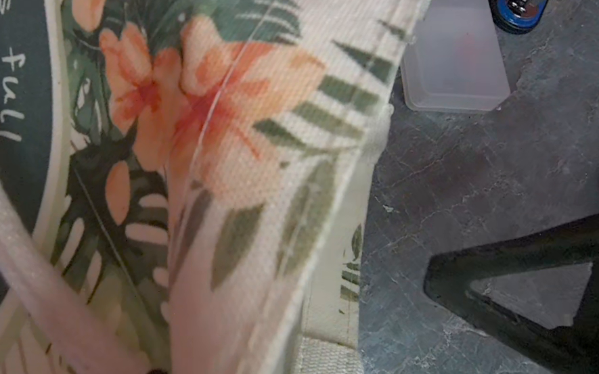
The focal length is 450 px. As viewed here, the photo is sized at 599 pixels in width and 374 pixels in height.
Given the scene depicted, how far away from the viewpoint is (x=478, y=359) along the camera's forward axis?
1.150ft

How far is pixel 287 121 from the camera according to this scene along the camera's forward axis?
0.08m

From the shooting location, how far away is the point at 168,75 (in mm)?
97

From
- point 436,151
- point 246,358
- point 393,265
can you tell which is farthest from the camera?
point 436,151

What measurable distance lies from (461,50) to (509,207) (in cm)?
11.6

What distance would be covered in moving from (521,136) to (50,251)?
0.38 metres

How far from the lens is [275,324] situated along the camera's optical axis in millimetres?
71

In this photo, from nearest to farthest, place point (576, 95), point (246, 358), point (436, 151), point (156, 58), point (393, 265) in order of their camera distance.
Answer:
point (246, 358), point (156, 58), point (393, 265), point (436, 151), point (576, 95)

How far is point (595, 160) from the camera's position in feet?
1.38

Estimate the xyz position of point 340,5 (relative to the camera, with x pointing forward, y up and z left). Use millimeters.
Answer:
(100, 37, -8)

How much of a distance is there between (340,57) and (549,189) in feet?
1.17

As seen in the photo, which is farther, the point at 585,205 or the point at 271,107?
the point at 585,205

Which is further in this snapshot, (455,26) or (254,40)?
(455,26)

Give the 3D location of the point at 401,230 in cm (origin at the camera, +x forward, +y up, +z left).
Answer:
(35.9, -2.7, -6.8)

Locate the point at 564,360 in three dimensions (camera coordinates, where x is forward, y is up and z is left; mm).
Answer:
(204, -58, -93)

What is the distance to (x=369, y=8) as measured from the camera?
100 millimetres

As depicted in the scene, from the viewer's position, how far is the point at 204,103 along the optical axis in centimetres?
8.6

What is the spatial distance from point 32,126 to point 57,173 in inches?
0.76

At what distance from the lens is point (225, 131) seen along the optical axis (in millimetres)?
82

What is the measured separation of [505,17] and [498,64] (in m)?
0.07

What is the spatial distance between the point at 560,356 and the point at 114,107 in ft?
0.60

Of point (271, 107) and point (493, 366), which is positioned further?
point (493, 366)

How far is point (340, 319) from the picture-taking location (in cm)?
30.5
